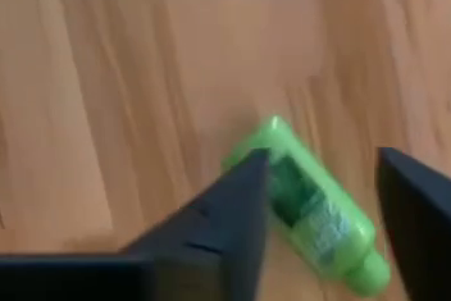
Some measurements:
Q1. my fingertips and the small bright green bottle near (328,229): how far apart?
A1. 9.4 cm.

